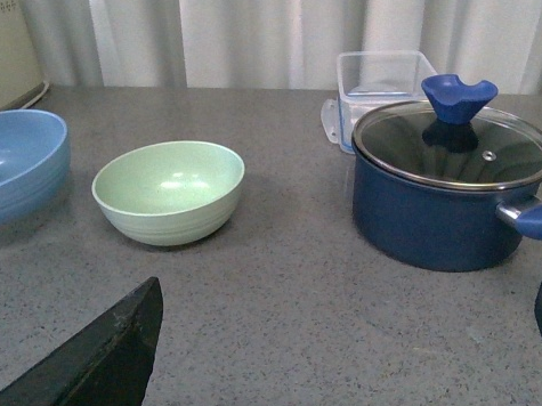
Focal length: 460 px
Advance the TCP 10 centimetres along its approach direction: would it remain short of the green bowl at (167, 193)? yep
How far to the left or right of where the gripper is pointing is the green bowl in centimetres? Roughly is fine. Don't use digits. fifteen centimetres to the left
